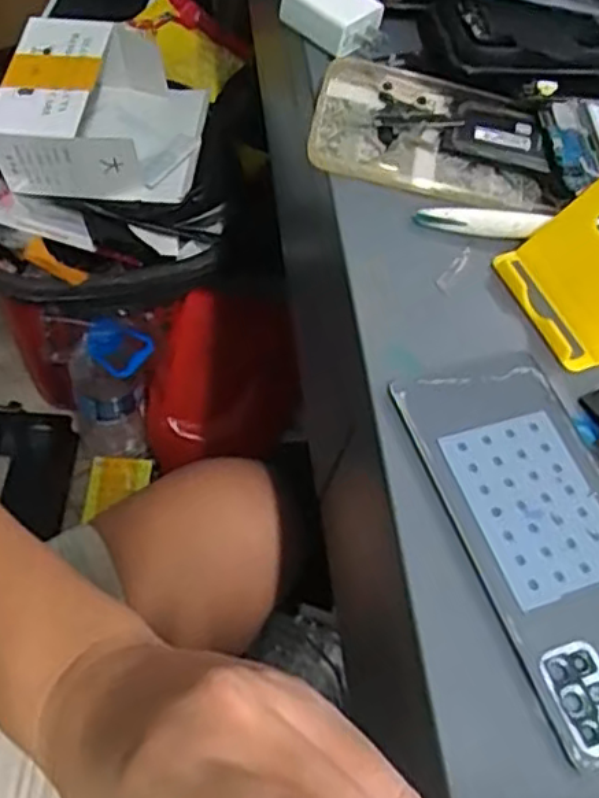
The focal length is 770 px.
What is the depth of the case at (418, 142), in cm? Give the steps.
Edge pixels: (307, 140), (555, 205)
True size: about 14.4 cm
Size in pixels = sqrt((555 - 307)^2 + (205 - 140)^2) = 256 px
Depth = focal length * true size / size in pixels = 770 * 14.4 / 256 = 43.3 cm
